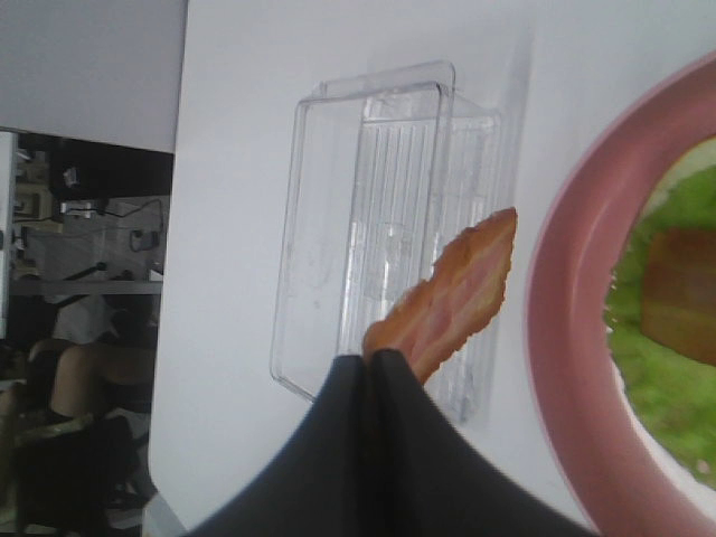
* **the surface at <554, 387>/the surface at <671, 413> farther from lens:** The surface at <554, 387>
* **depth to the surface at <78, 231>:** 3449 mm
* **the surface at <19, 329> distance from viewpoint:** 2324 mm
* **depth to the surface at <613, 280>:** 224 mm
